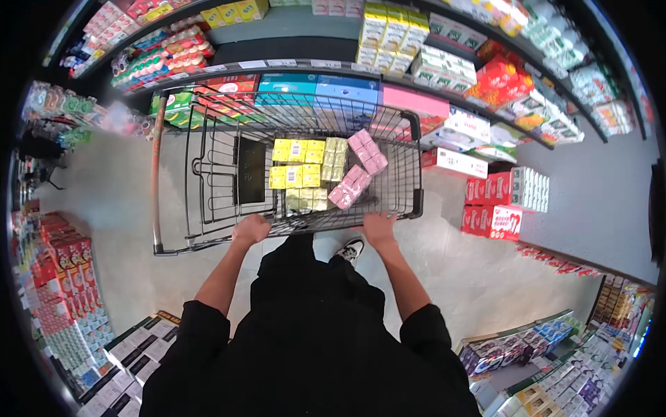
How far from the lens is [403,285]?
0.393 meters

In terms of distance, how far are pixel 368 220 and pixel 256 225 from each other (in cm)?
27.6

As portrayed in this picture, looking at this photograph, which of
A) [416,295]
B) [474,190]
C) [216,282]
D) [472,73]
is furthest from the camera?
[474,190]

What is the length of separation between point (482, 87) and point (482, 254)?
123.6 centimetres

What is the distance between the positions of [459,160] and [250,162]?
3.325 ft

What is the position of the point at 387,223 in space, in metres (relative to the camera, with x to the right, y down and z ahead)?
(0.137, 0.037, 0.533)

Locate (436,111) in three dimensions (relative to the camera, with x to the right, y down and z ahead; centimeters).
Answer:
(38.6, -36.6, 68.2)

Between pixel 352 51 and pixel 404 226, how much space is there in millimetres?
1012

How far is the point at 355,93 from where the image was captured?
0.813 meters

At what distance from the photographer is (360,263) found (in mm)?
1215

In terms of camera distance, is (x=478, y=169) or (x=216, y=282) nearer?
(x=216, y=282)

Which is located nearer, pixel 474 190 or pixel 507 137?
pixel 507 137

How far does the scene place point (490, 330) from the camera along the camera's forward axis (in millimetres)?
1264

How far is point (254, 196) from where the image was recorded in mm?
713

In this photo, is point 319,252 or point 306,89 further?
point 319,252

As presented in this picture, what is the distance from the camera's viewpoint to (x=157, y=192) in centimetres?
41.1

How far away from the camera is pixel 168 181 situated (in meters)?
1.107

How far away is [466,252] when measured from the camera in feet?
4.104

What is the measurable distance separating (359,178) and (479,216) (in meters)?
0.842

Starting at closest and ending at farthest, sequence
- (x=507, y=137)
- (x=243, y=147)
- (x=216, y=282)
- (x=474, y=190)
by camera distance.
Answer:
(x=216, y=282) < (x=243, y=147) < (x=507, y=137) < (x=474, y=190)

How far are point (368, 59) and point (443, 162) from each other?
2.334 feet

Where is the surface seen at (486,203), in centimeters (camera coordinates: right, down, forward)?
(86.4, -3.4, 98.8)

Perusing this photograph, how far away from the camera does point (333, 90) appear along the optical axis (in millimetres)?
808
